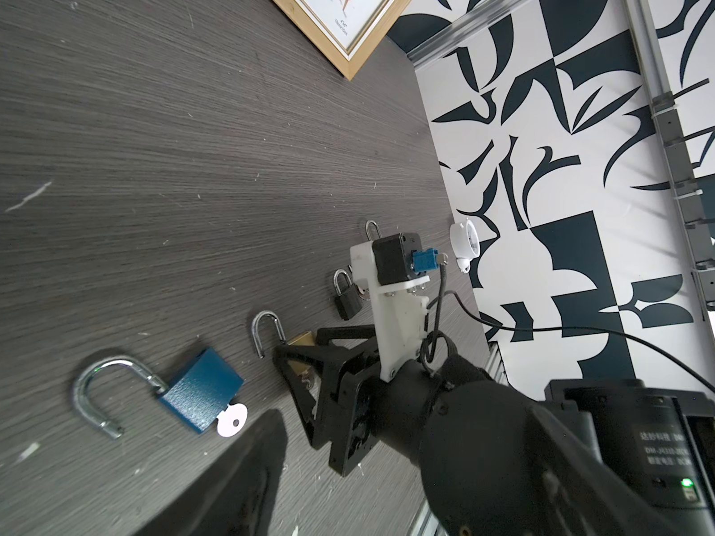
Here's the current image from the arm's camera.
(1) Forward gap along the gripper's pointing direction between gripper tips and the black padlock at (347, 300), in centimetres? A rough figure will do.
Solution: 22
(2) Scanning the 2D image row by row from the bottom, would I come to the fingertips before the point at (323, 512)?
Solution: no
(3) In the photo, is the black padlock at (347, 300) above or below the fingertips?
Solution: above
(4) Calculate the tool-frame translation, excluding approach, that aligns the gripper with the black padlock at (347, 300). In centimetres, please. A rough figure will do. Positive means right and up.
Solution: (-6, -10)
